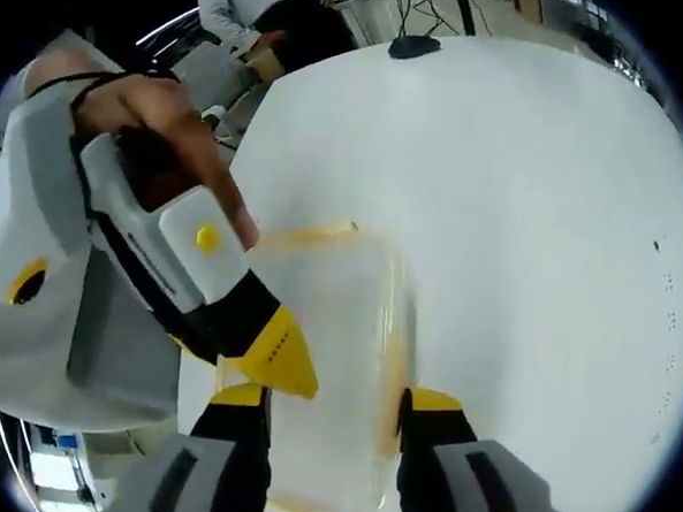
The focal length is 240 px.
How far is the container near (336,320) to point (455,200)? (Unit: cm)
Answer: 15.2
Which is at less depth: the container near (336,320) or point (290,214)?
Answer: container near (336,320)
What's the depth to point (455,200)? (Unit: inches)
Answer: 8.0
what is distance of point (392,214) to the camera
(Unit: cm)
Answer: 22.2
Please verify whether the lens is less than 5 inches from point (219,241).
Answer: yes
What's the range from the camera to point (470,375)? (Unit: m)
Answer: 0.144
